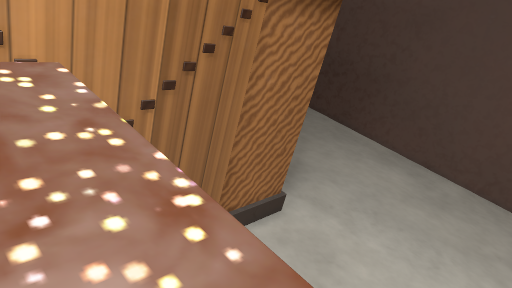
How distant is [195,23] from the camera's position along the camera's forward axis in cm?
85.8

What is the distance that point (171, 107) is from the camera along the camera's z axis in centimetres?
92.5

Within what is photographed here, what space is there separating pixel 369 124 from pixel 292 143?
1.486m

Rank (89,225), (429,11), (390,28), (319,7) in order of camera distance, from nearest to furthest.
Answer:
(89,225) < (319,7) < (429,11) < (390,28)

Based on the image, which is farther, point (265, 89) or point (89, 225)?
point (265, 89)

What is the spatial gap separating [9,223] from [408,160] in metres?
2.698

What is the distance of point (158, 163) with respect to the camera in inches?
8.65

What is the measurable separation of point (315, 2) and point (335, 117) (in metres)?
1.871

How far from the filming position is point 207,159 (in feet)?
3.652

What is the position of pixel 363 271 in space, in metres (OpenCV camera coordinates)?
(0.414, 0.491, 1.405)

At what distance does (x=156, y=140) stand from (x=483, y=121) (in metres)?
2.110

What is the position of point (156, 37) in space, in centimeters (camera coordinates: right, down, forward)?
(-21.9, -23.5, 80.5)

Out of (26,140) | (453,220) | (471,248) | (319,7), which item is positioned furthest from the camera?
(453,220)

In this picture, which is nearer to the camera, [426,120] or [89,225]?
[89,225]

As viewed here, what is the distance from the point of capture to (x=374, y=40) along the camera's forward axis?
2648 mm

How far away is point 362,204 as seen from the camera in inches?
73.41

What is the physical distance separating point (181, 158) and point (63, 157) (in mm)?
839

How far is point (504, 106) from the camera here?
2157 millimetres

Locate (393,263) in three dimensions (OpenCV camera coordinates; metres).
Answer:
(0.563, 0.489, 1.494)

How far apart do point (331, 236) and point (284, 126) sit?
1.767ft

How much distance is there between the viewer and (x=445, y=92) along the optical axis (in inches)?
93.28

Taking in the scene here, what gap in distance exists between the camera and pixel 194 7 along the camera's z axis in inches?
32.94

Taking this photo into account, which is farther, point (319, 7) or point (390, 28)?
point (390, 28)
